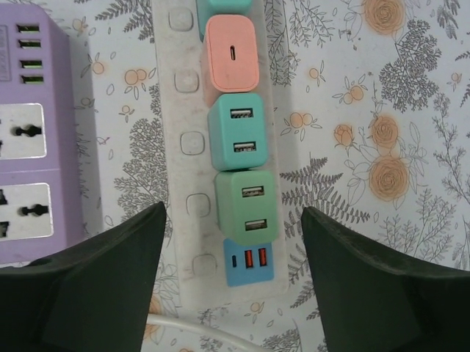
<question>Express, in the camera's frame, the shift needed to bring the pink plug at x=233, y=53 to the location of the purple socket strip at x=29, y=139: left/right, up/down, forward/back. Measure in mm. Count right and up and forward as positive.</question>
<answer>[-126, -45, 18]</answer>
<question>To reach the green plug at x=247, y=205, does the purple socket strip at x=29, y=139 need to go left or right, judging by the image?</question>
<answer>right</answer>
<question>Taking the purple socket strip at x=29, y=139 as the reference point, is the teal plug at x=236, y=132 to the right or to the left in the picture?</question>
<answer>right</answer>
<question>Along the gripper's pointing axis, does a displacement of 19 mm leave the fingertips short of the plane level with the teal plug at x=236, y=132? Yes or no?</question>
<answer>Yes.</answer>
